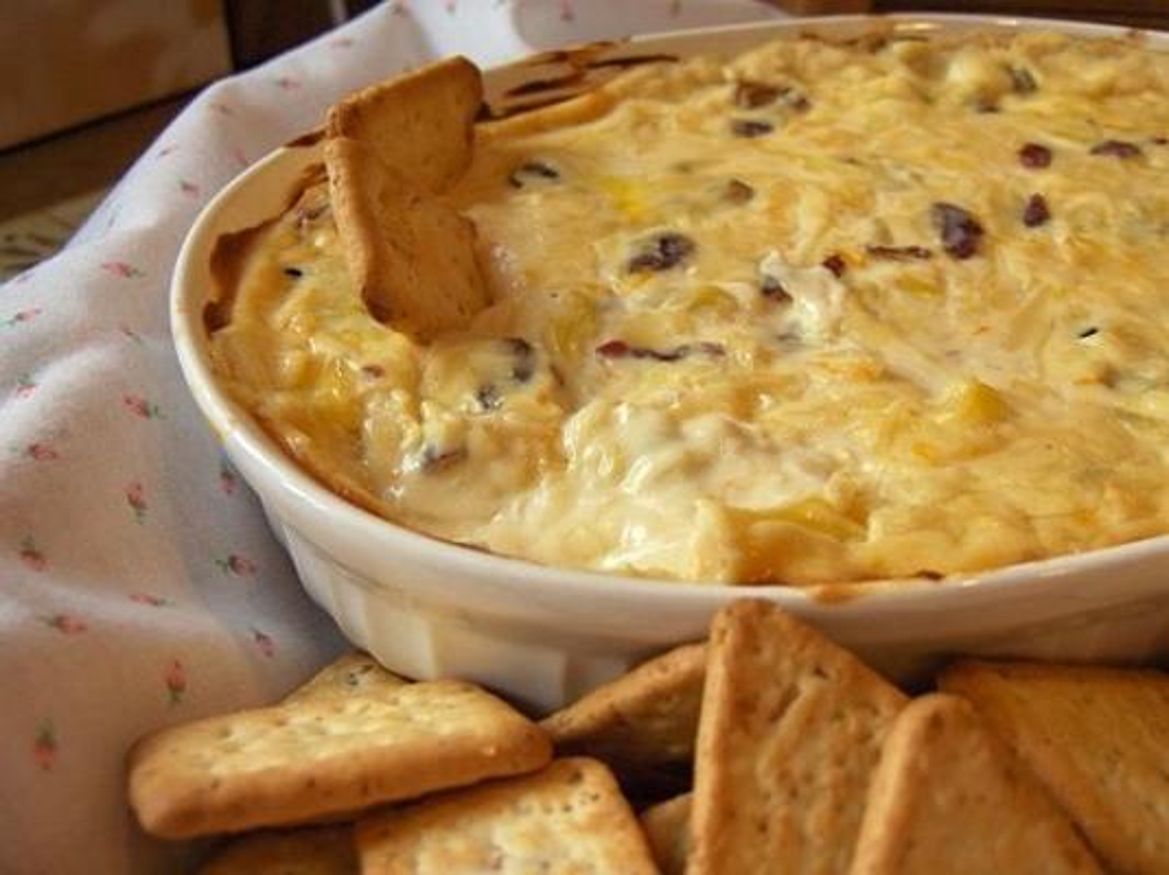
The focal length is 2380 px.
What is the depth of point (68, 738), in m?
0.35
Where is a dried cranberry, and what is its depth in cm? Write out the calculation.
Pixel: (657, 353)
Opposite edges: (596, 351), (725, 351)
Apparent span = 725 - 596 = 129 px
Actual span ≈ 2.2 cm
Distance = focal length * actual span / apparent span = 2380 * 2.2 / 129 = 40.6 cm
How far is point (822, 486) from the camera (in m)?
0.37
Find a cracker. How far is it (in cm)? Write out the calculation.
Pixel: (327, 755)
Opposite edges: (130, 790), (533, 725)
Apparent span = sqrt((533 - 130)^2 + (790 - 725)^2) = 408 px
Actual span ≈ 5.8 cm
Distance = focal length * actual span / apparent span = 2380 * 5.8 / 408 = 33.8 cm
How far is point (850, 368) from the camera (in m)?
0.39
